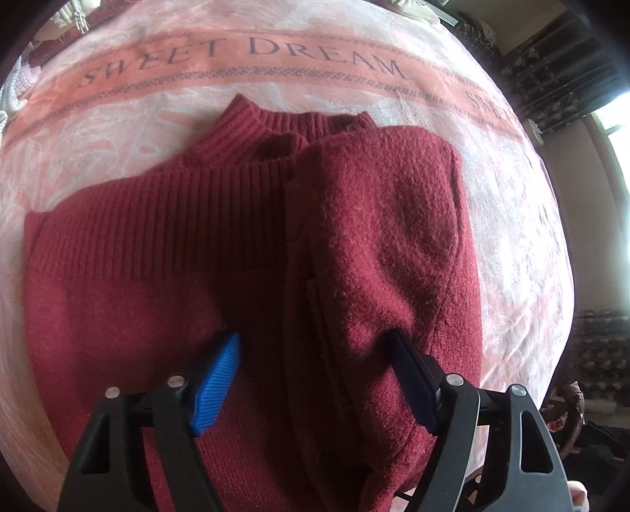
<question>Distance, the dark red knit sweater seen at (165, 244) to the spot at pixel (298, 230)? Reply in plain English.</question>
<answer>Close to 7.5 cm.</answer>
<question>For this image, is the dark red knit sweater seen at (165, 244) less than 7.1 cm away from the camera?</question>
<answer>No</answer>
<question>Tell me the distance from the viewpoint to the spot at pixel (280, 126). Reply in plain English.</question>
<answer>It's 15.8 cm away.</answer>
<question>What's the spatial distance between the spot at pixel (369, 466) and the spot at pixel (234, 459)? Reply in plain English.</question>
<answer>Around 7.7 cm, point to point.</answer>
